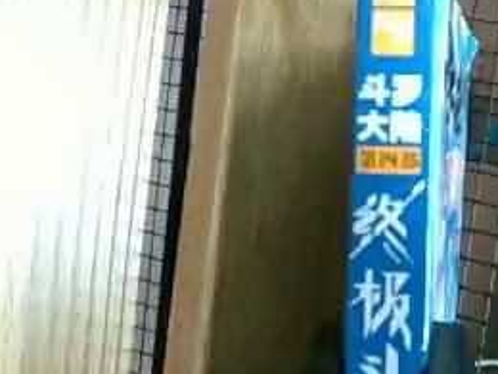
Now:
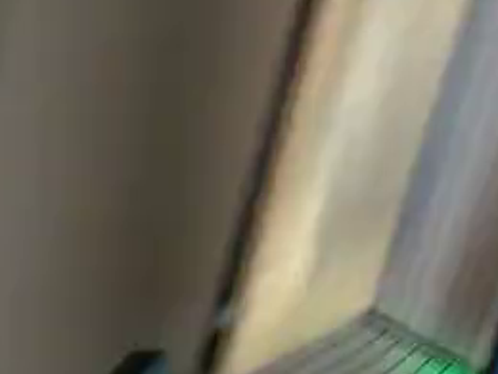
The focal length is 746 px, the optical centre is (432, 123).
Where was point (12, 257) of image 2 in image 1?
out of view
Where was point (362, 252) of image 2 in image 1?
out of view
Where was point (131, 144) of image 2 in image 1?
out of view
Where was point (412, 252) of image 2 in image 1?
out of view
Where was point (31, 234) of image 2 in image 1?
out of view
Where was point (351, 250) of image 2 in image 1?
out of view
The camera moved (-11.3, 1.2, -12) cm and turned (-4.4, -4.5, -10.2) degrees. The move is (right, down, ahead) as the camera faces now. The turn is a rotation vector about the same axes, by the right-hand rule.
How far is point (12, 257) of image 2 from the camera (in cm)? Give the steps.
Same point in image 1: out of view, so can't triangulate
Depth ≈ 26.5 cm
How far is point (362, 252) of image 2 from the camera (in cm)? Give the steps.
Same point in image 1: out of view, so can't triangulate
Depth ≈ 47.4 cm
